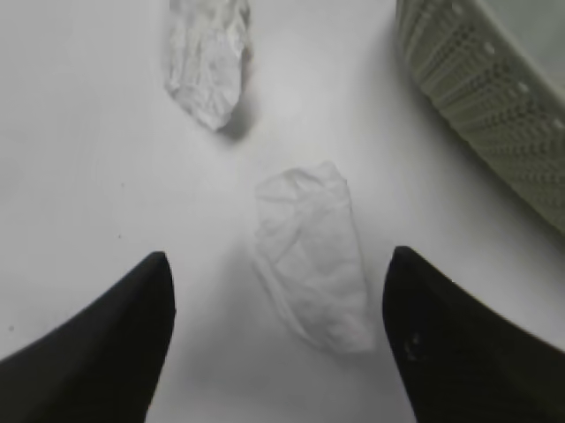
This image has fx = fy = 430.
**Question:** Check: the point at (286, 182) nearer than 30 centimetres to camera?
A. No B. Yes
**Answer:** B

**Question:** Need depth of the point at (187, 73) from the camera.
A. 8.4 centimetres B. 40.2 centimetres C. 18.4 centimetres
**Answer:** C

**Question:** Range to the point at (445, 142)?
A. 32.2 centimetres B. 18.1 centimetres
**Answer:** B

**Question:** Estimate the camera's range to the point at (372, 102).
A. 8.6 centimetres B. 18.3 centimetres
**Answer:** B

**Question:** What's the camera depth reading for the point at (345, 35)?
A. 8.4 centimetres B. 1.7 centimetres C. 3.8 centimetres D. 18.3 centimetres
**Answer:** D

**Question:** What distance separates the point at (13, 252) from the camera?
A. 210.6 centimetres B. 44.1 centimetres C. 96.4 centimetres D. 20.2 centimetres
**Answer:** D

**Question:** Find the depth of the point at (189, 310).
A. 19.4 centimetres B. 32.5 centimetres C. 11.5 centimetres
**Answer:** A

